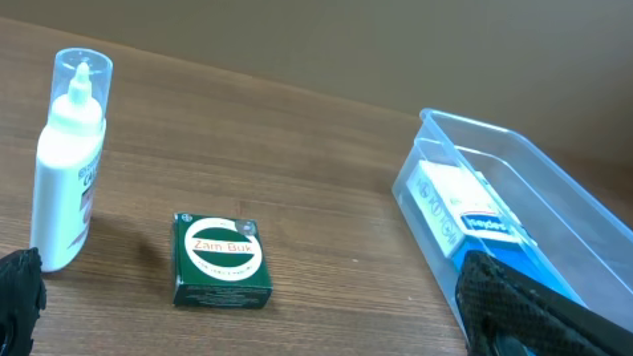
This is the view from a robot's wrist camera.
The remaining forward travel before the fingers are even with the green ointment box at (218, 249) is 0.16m.
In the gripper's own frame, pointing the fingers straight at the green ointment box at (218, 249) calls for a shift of 0.02m to the left and 0.14m down.
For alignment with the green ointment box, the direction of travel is left.
